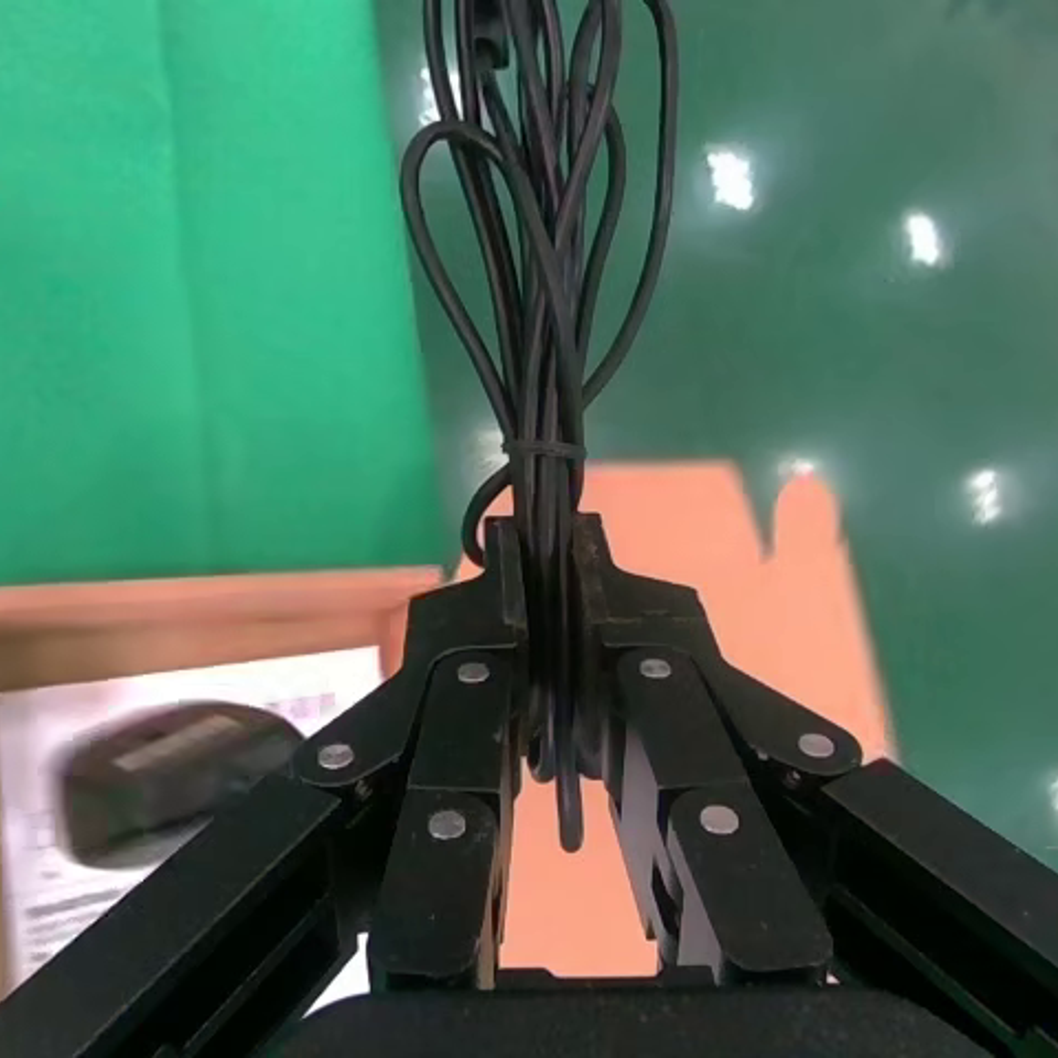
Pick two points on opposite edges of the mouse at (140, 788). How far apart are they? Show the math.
Real size ≈ 7.7 cm
Endpoints: (62, 838), (263, 710)
Size in pixels = sqrt((263 - 62)^2 + (838 - 710)^2) = 238 px
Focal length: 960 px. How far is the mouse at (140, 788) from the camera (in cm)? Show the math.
Distance = focal length * real size / size in pixels = 960 * 7.7 / 238 = 31.1 cm
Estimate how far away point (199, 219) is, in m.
0.414
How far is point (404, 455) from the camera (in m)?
0.434
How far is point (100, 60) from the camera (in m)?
0.424
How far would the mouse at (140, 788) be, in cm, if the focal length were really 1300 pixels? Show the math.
Distance = focal length * real size / size in pixels = 1300 * 7.7 / 238 = 42.1 cm
